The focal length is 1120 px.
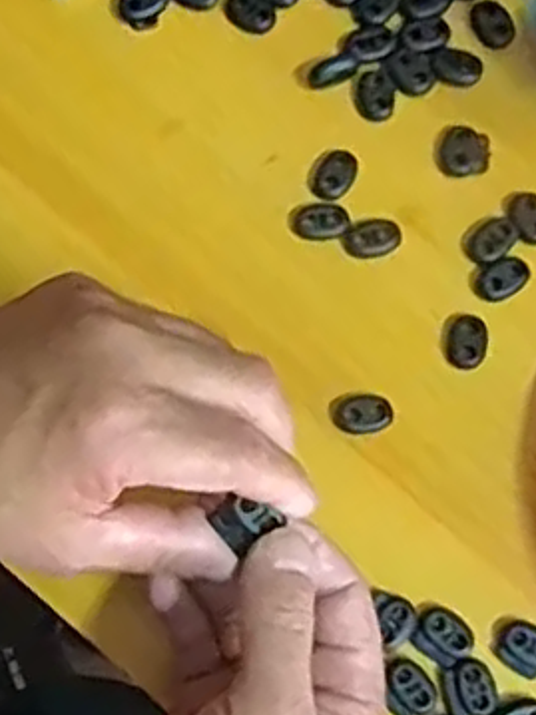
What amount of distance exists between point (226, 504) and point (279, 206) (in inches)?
6.18

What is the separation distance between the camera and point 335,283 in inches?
18.09

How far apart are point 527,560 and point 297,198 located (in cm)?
17.1

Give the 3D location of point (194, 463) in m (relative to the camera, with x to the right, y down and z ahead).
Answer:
(-0.021, 0.030, 0.317)

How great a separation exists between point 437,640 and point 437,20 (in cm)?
25.8

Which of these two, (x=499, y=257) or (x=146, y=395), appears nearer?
(x=146, y=395)

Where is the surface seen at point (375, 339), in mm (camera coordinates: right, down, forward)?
(43, -7, 454)

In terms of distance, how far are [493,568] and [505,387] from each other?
0.236 ft

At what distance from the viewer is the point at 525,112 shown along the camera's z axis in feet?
1.585

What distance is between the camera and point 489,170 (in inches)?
18.70

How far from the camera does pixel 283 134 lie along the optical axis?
18.62 inches

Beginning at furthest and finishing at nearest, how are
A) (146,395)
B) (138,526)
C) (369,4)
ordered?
(369,4)
(138,526)
(146,395)

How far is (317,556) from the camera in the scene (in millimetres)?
363

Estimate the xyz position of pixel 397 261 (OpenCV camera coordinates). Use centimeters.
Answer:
(5.2, -3.8, 46.1)

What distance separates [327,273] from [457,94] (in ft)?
0.312

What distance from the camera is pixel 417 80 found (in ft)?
1.588

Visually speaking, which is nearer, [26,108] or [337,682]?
[337,682]

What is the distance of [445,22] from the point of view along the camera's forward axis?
1.616 feet

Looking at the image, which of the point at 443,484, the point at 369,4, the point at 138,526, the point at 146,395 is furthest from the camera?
the point at 369,4

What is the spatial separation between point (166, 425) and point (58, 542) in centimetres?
5.2

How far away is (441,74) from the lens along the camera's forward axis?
48.6cm

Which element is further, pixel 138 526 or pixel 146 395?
pixel 138 526

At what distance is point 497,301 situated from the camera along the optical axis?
0.458m
